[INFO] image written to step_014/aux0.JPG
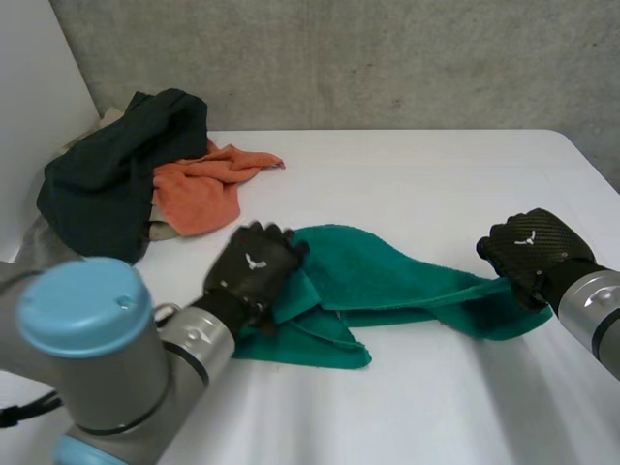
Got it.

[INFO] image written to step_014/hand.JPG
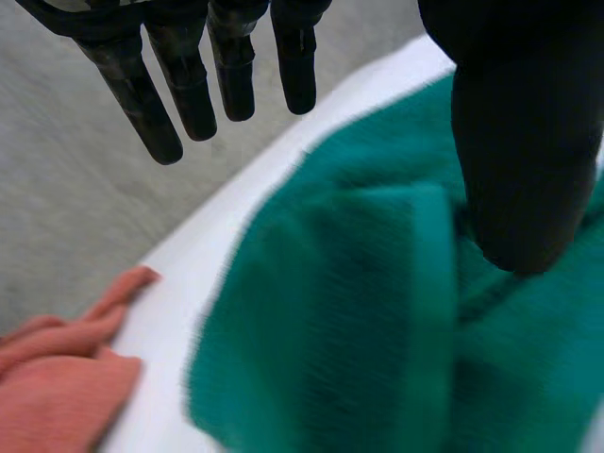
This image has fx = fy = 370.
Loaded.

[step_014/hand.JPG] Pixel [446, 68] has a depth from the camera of 0.514 meters.
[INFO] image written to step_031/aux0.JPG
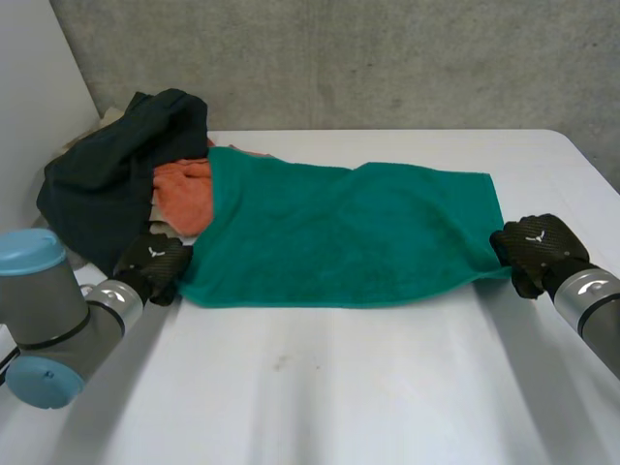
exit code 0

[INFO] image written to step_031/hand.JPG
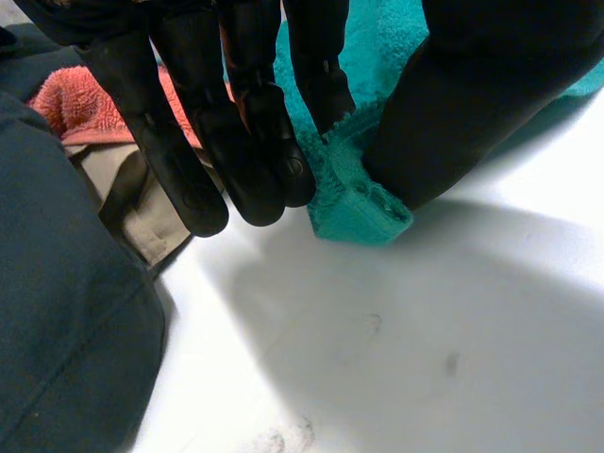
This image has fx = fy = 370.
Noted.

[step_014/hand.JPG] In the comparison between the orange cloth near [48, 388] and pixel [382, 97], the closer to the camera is the orange cloth near [48, 388].
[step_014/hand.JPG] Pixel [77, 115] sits 0.608 meters from the camera.
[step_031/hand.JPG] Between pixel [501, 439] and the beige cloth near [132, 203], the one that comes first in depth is pixel [501, 439].
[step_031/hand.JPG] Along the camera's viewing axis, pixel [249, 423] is 0.136 meters out.
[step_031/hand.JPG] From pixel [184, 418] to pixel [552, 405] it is 0.130 meters.
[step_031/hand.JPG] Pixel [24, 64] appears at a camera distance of 0.248 meters.
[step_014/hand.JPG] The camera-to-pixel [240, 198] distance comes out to 0.600 meters.
